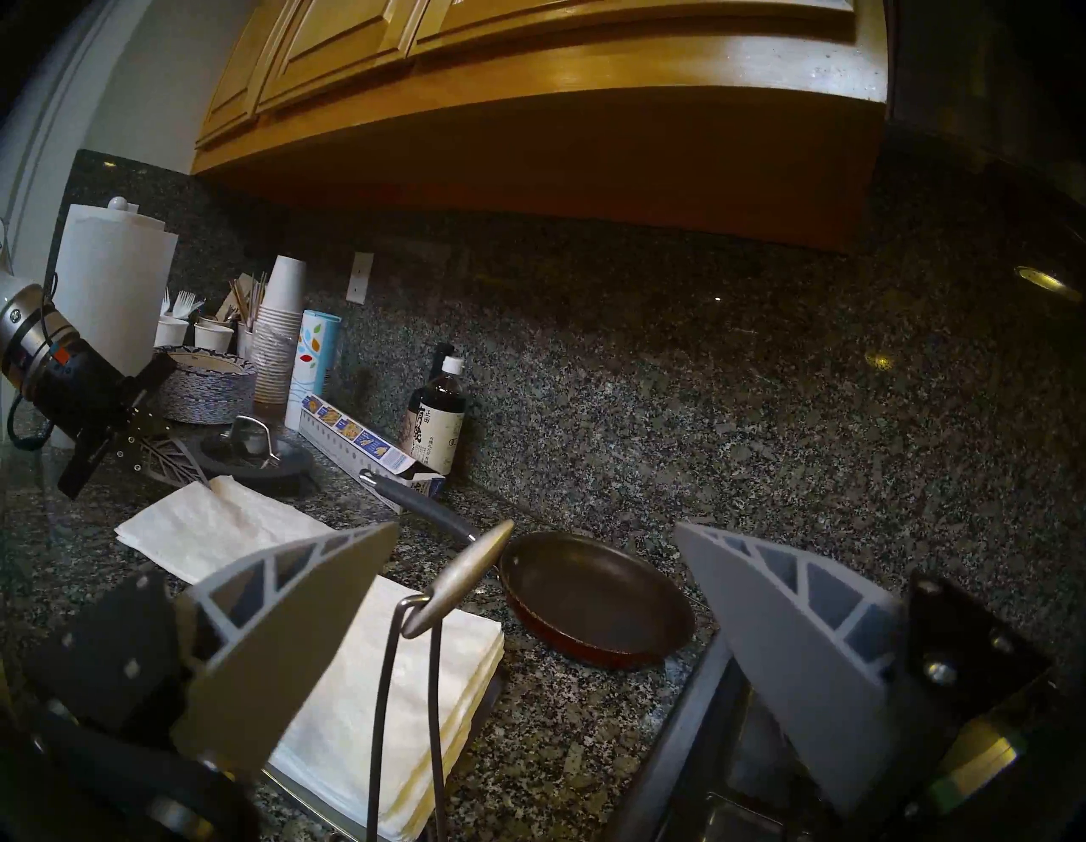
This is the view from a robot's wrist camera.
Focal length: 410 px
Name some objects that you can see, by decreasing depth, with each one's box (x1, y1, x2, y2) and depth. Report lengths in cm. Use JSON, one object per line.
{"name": "paper cup stack", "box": [252, 255, 306, 404], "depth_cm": 76.4}
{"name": "wooden cabinet", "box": [197, 0, 298, 146], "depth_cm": 65.4}
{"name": "dark soy sauce bottle", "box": [410, 356, 467, 476], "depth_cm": 60.1}
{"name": "cardboard wrap box", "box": [299, 394, 445, 514], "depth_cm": 57.4}
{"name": "patterned paper bowl stack", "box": [151, 346, 257, 424], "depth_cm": 57.0}
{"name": "wooden cabinet", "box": [257, 0, 425, 112], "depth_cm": 46.4}
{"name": "black frying pan", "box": [361, 471, 694, 668], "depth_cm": 43.2}
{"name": "wooden cabinet", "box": [411, 0, 853, 54], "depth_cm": 34.1}
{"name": "black stove", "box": [603, 634, 835, 842], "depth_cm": 23.6}

